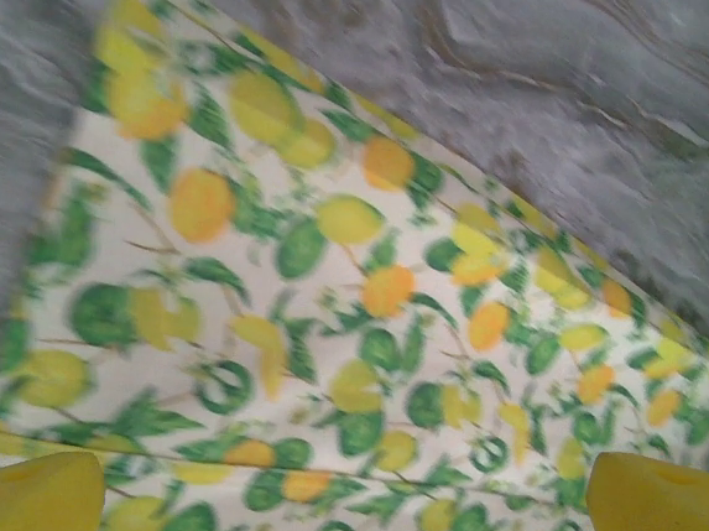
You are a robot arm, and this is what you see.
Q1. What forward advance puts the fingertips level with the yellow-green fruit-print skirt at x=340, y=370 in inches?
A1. 3.6

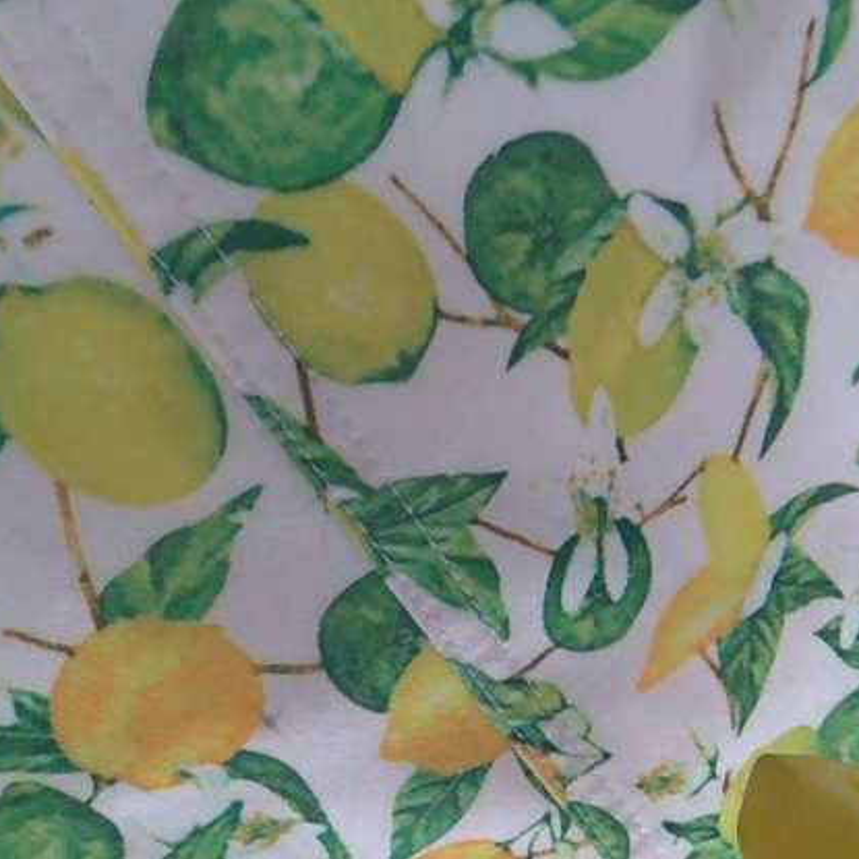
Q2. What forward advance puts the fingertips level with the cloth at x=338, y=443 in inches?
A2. 0.6

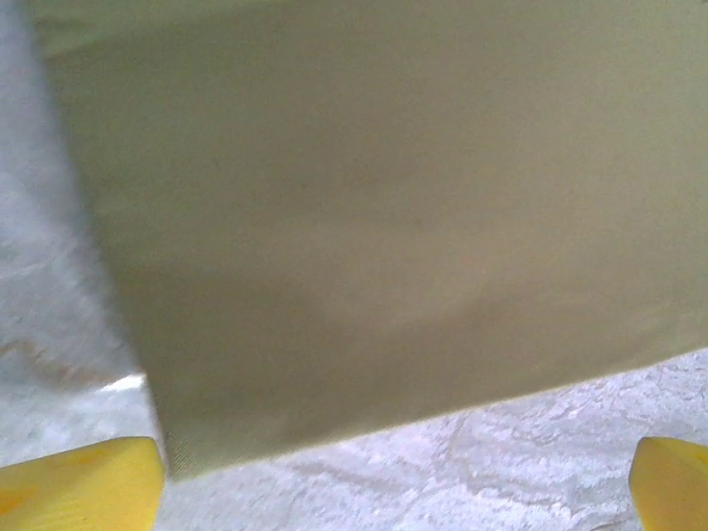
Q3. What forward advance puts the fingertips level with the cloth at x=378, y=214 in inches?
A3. 2.1

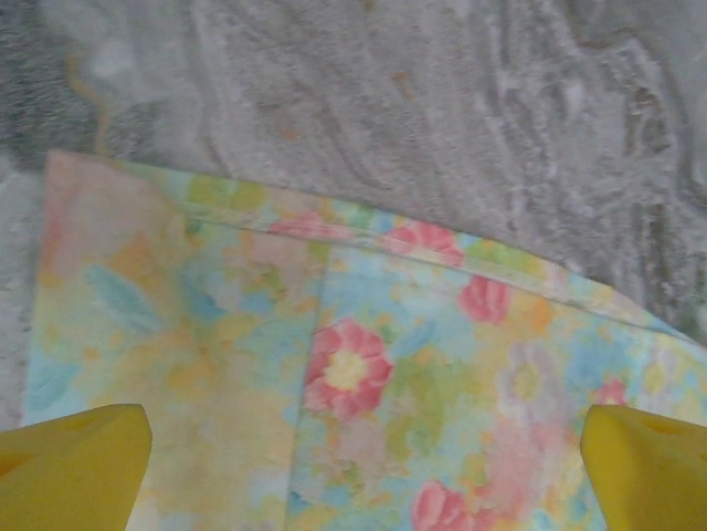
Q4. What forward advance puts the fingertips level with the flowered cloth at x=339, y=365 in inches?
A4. 3.6

